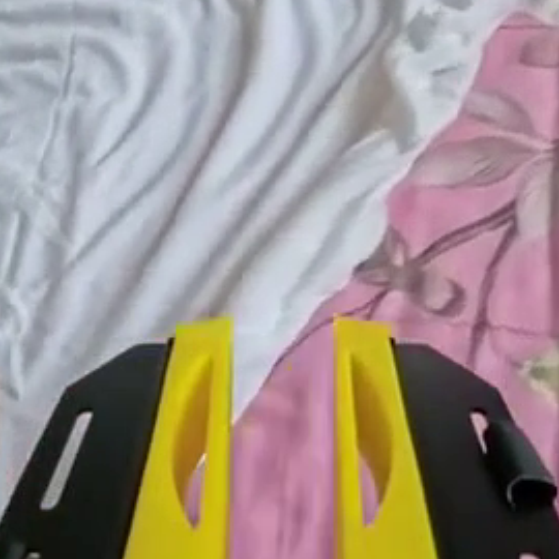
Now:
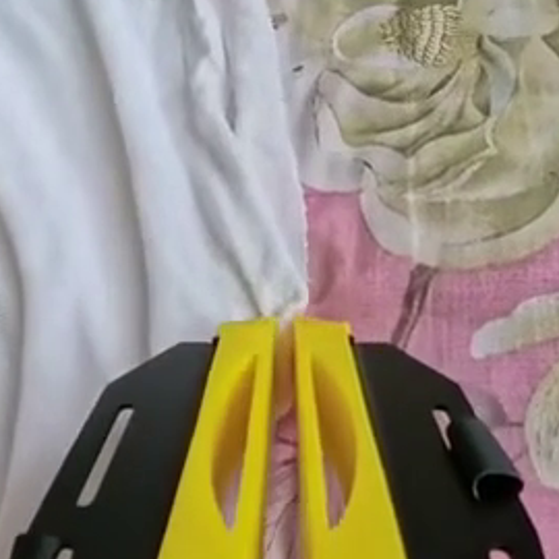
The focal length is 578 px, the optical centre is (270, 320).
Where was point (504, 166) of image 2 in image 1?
out of view
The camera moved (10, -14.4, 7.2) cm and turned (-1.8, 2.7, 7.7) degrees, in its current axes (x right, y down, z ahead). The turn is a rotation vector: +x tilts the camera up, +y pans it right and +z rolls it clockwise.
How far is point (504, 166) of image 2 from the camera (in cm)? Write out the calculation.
Match in image 1: out of view, so can't triangulate
Estimated depth: about 16.8 cm
